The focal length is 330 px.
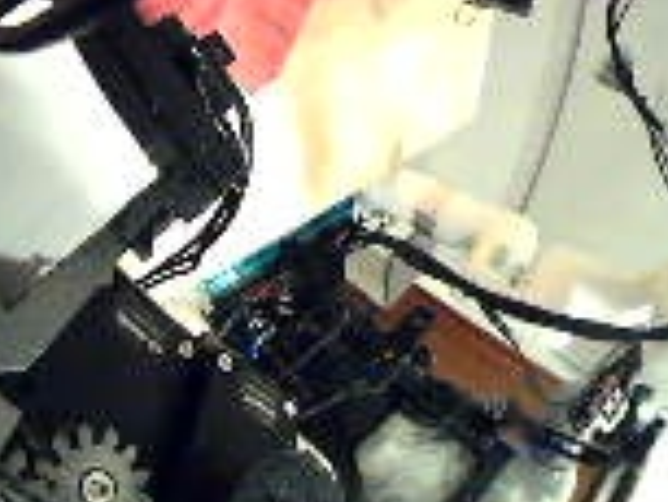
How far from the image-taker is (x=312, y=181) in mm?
444

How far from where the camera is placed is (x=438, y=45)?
18.86 inches

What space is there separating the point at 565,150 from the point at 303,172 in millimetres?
1096

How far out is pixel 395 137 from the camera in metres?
0.53

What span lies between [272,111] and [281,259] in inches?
12.06

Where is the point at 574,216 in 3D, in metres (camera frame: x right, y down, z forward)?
(0.940, -0.069, 1.156)

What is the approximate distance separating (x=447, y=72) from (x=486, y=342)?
4.897 ft

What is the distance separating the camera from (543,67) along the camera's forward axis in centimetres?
90.5

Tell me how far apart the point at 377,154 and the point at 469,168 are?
3.285 feet

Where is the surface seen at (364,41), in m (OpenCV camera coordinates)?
(0.044, -0.255, 0.355)

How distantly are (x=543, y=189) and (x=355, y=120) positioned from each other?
1.09 metres

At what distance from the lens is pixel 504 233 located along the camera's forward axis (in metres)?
0.50

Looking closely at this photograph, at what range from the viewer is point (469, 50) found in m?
0.57

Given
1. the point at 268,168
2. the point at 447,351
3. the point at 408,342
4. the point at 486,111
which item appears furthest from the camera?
the point at 447,351

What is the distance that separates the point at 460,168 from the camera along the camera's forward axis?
139.7 cm

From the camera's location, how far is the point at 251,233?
0.42 meters

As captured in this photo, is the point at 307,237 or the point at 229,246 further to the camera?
the point at 307,237

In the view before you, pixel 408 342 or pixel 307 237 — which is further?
pixel 307 237

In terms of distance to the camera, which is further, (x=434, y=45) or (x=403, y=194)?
(x=403, y=194)

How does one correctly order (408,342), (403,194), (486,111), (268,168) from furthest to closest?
(486,111), (403,194), (408,342), (268,168)

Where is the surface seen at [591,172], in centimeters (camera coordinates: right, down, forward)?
(93.4, -20.5, 100.8)

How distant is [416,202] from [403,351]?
25.3 centimetres

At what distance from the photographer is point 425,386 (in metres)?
0.87
